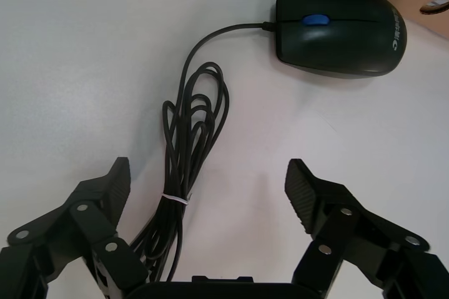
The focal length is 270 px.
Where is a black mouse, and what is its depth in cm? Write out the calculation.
Pixel: (336, 35)
Opposite edges: (276, 38), (406, 38)
Apparent size = 406 − 276 = 130 px
Physical size ≈ 8.9 cm
Distance from the camera = focal length × physical size / apparent size = 270 × 8.9 / 130 = 18.5 cm
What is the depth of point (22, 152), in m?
0.154
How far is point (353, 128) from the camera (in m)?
0.201
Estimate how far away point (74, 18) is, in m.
0.162
